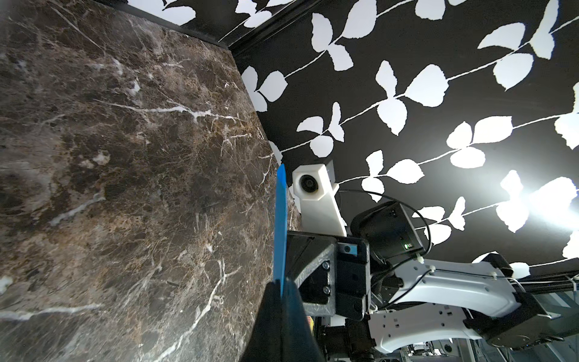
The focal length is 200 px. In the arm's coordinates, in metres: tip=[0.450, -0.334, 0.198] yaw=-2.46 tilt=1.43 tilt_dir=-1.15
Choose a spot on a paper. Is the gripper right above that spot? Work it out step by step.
Paper: pixel (280, 226)
Where the gripper would land: (85, 333)
Error right in the picture: about -0.018 m (measured parallel to the ground, though from here the point appears right of the landing spot)
Error up in the picture: about 0.019 m
Picture right, in the arm's axes = (cos(yaw), sin(yaw)) = (cos(-2.46), sin(-2.46)) = (-0.777, -0.630)
Picture up, in the arm's axes = (-sin(yaw), cos(yaw)) = (0.630, -0.777)
Move = error right * picture right + error up * picture up = -0.018 * (-0.777, -0.630) + 0.019 * (0.630, -0.777) = (0.026, -0.003) m
New position = tip + move = (0.450, -0.334) + (0.026, -0.003) = (0.476, -0.337) m
Length of the move = sqrt(0.026^2 + (-0.003)^2) = 0.026 m
Lined up (within 0.02 m)? 0.026 >= 0.02, so no
